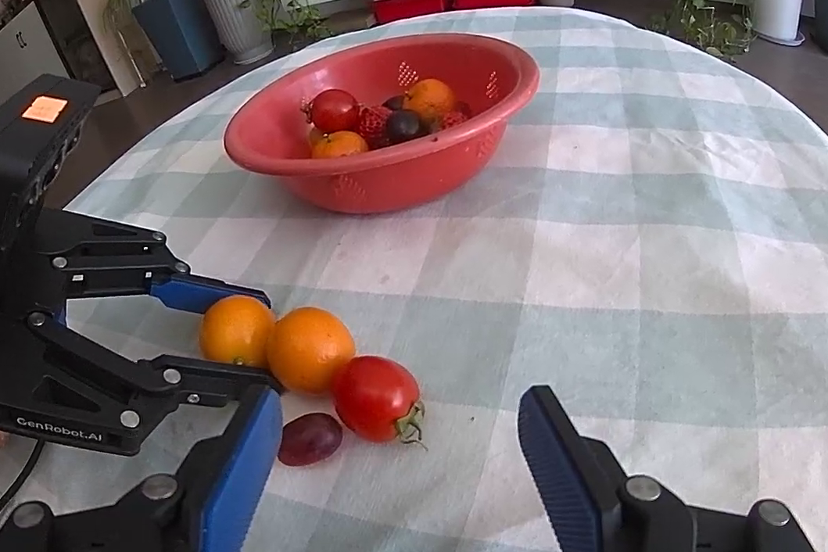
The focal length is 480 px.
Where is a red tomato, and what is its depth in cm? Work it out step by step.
Location: (376, 397)
Endpoints: (350, 430), (393, 361)
Span in the image = sqrt((393 - 350)**2 + (430 - 361)**2) = 81 px
Real span ~ 3.0 cm
Depth = focal length * real span / span in the image = 480 * 3.0 / 81 = 17.8 cm
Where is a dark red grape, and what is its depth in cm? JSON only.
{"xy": [310, 439], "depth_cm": 17.0}
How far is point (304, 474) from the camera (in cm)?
17.5
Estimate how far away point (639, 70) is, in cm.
34.5
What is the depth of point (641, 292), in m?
0.196
